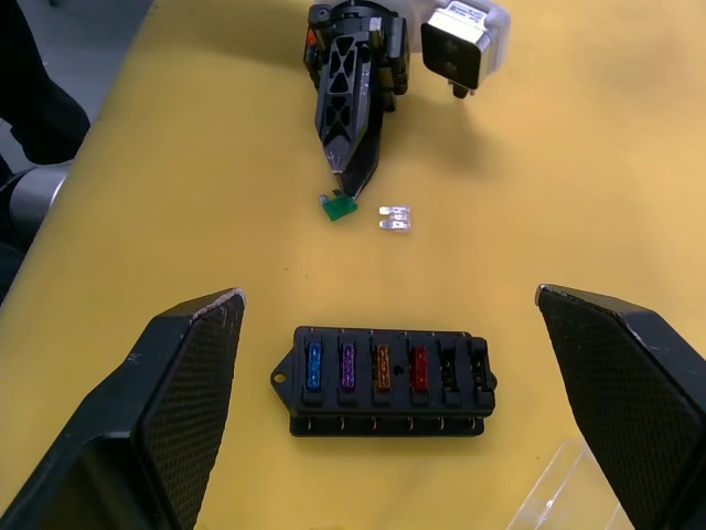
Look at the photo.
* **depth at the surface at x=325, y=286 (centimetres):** 23.4
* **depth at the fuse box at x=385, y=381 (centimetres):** 18.9
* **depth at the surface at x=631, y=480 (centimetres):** 6.9
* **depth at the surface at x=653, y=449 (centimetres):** 6.4
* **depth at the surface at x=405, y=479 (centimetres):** 19.9
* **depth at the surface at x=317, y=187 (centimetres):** 25.6
